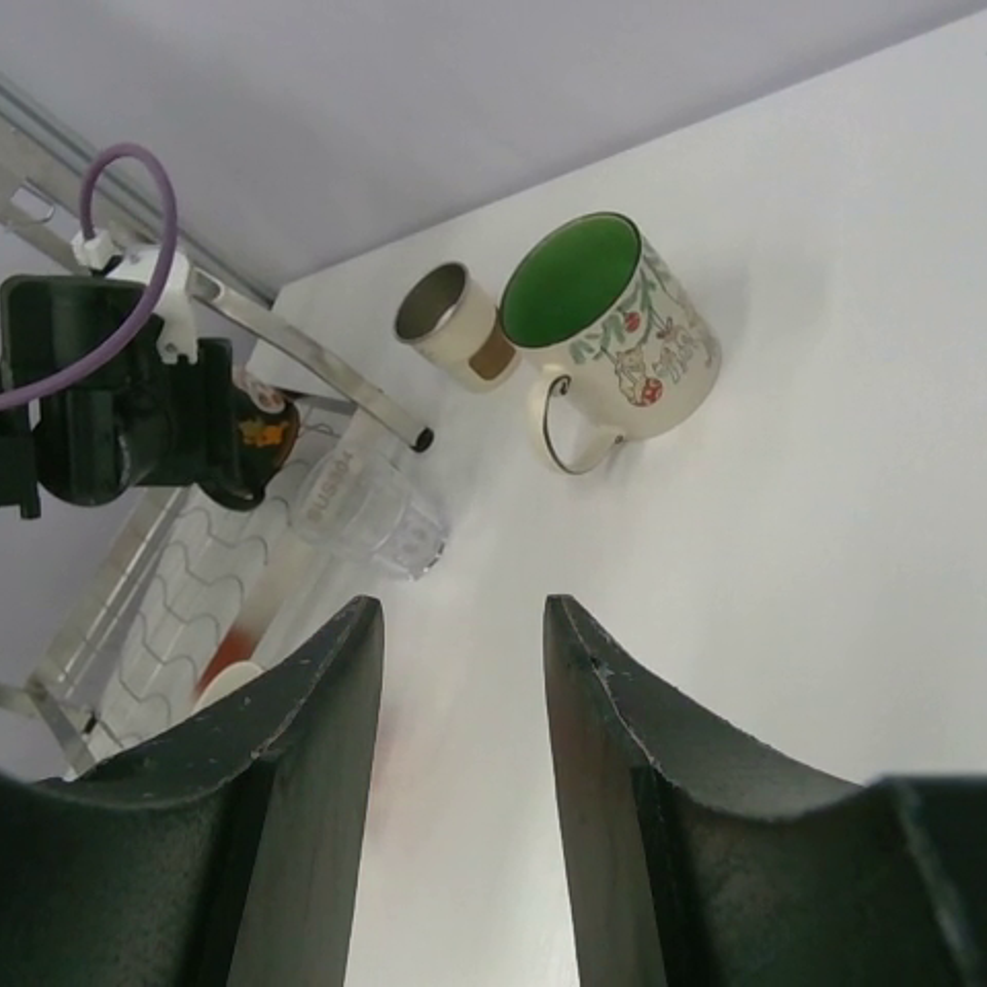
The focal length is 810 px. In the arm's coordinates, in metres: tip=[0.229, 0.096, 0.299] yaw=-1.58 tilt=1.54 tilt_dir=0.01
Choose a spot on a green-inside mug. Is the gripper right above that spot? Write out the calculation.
Green-inside mug: at (597, 319)
Going straight down, the gripper lands at: (887, 887)
Offset right in the picture ≈ -0.043 m
Offset up in the picture ≈ 0.280 m
Picture right, in the arm's axes = (cos(yaw), sin(yaw)) = (cos(-1.58), sin(-1.58)) = (-0.009, -1.000)
Picture up, in the arm's axes = (-sin(yaw), cos(yaw)) = (1.000, -0.009)
Move = offset right * picture right + offset up * picture up = -0.043 * (-0.009, -1.000) + 0.280 * (1.000, -0.009) = (0.280, 0.040) m
Goal = tip + move = (0.229, 0.096) + (0.280, 0.040) = (0.509, 0.136) m
Distance to move = sqrt(0.280^2 + 0.040^2) = 0.283 m
Lined up (within 0.02 m)? 0.283 >= 0.02, so no
